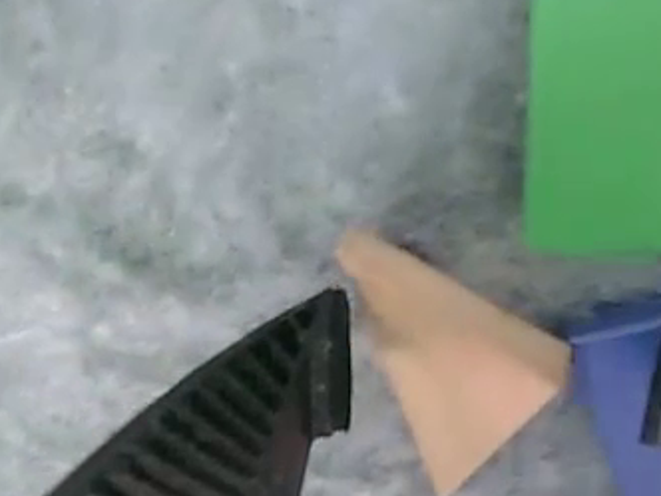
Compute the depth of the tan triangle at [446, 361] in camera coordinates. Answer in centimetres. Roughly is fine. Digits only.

12

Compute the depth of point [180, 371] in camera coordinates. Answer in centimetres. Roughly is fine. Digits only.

14

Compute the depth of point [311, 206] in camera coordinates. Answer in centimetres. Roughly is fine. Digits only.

12

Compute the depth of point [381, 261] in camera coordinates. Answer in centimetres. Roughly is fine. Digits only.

12

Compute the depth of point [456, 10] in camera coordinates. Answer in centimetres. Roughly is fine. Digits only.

10

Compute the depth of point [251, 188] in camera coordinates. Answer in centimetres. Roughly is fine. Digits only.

12

